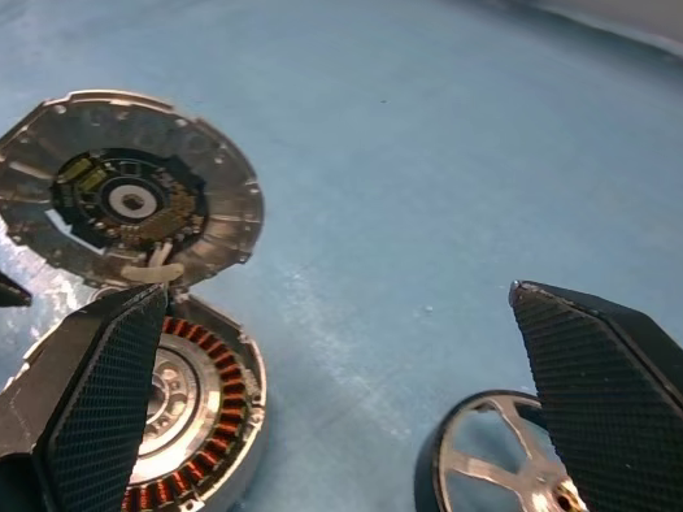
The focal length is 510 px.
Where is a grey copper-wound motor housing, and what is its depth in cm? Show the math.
Pixel: (121, 189)
Endpoints: (91, 91), (231, 505)
Apparent size = √((231 - 91)² + (505 - 91)²) = 437 px
Real size ≈ 14.3 cm
Depth = focal length · real size / apparent size = 510 · 14.3 / 437 = 16.7 cm
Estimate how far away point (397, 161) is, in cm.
33.8
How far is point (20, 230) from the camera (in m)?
0.19
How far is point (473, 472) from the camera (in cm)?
16.6
